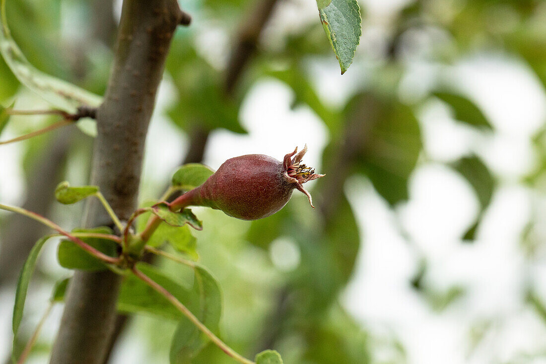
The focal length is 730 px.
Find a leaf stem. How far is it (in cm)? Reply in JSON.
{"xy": [38, 112], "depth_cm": 19.2}
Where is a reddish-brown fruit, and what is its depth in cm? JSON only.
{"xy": [252, 185], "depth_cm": 14.9}
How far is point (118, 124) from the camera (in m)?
0.181
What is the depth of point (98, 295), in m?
0.182
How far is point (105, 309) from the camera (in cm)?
18.3
